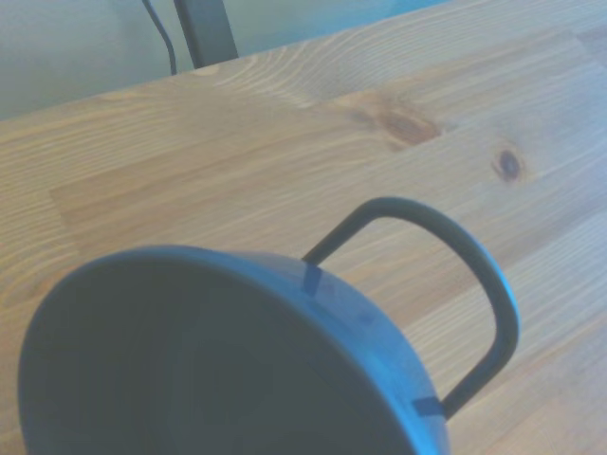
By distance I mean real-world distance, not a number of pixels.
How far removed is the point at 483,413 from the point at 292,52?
0.680ft

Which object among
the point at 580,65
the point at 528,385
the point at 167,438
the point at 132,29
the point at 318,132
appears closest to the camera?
the point at 167,438

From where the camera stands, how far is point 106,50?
623 millimetres

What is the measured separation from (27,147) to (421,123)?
19.7 centimetres

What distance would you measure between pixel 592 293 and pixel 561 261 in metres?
0.021

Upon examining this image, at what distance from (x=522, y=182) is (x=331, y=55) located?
12.6 cm

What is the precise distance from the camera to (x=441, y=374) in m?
0.252

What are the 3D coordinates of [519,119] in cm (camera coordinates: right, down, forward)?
(12.6, -6.4, 34.1)

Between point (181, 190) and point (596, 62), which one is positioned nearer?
point (181, 190)

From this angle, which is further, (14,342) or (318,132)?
(318,132)

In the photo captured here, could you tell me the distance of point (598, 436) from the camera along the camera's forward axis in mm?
256

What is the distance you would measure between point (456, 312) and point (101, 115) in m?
0.188

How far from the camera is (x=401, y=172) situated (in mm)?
301

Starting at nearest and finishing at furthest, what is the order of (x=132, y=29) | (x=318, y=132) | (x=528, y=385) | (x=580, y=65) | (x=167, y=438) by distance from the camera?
1. (x=167, y=438)
2. (x=528, y=385)
3. (x=318, y=132)
4. (x=580, y=65)
5. (x=132, y=29)

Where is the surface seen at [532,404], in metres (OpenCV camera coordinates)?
(0.100, 0.076, 0.256)

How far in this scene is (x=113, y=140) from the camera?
269mm

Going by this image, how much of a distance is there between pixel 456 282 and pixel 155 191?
14.6 cm

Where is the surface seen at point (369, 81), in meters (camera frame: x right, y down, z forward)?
(0.038, -0.083, 0.326)

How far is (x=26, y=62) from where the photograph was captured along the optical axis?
0.585 metres

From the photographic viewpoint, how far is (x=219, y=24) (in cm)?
36.4

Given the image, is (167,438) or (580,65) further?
(580,65)

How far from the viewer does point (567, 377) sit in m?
0.267

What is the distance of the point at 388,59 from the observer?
0.338 metres
